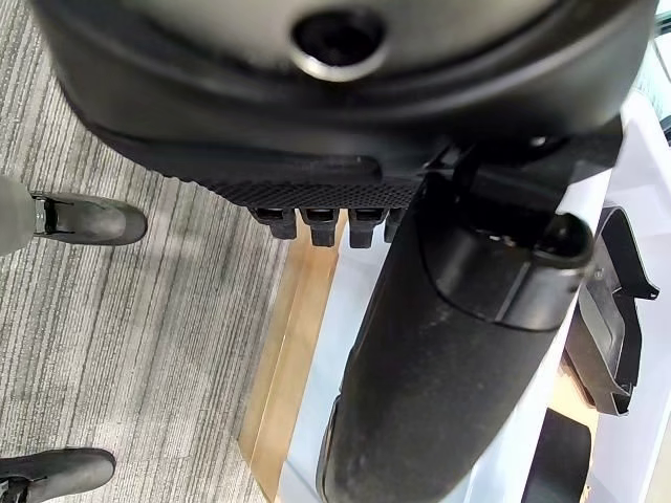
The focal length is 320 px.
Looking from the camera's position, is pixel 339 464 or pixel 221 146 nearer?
pixel 221 146

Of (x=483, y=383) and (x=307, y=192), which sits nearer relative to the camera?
(x=483, y=383)

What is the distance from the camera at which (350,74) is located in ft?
0.152

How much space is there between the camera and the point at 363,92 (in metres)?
0.047

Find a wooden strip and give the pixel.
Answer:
(295, 347)

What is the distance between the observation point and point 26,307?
1.404 feet

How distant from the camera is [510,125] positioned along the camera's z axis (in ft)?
0.169

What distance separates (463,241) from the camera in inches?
2.20

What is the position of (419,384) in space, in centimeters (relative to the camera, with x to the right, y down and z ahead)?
(1.4, 2.5, 6.7)

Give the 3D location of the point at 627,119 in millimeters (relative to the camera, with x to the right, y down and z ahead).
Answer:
(165, -87, 189)

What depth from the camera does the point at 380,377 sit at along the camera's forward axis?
0.070 meters

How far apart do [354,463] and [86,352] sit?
56.2 cm

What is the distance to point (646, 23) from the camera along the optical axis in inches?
1.55

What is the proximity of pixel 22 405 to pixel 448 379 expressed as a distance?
638 mm

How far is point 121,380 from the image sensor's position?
1.620 ft

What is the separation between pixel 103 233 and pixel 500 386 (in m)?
0.529

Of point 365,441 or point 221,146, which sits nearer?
point 221,146

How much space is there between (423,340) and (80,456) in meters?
0.634
